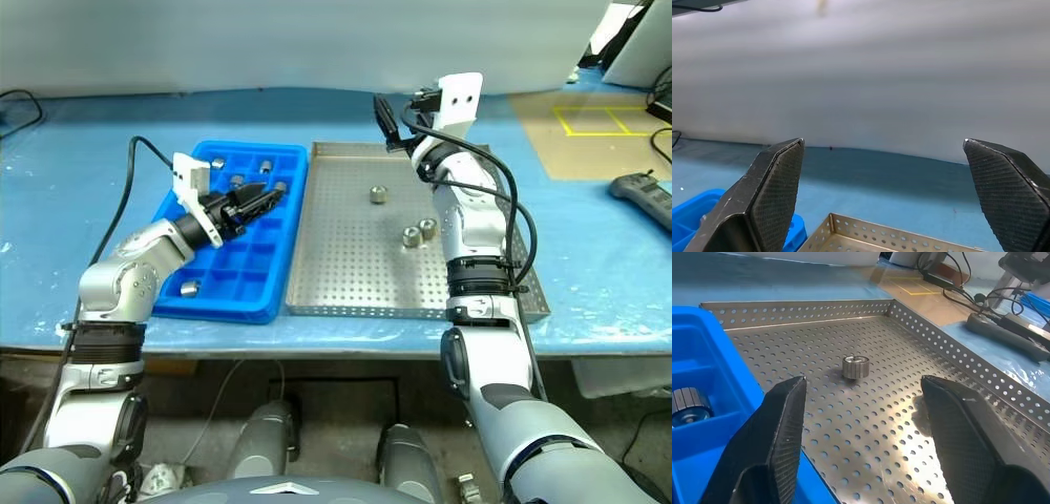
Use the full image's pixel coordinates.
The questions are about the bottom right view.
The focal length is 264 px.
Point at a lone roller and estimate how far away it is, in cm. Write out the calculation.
Position in the image: (855, 367)
Edge pixels: (842, 368), (869, 368)
Size in the image = 869 - 842 = 27 px
Real size ≈ 3.4 cm
Depth = focal length * real size / size in the image = 264 * 3.4 / 27 = 33.2 cm
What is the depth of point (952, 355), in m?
0.478
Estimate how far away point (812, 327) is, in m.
0.416
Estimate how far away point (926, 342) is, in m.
0.509
